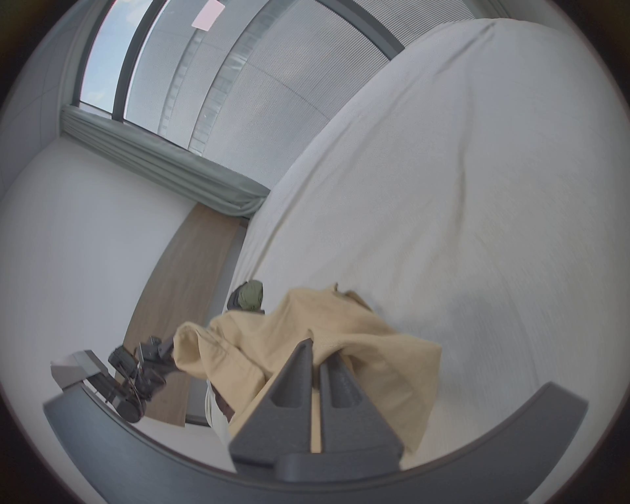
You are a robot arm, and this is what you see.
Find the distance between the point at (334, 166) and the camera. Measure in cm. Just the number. 44.8
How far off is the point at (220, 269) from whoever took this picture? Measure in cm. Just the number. 103.0
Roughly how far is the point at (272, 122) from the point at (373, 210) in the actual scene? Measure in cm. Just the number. 111.8
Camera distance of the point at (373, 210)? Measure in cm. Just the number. 25.1
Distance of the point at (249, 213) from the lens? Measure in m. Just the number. 1.267
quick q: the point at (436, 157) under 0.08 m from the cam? No
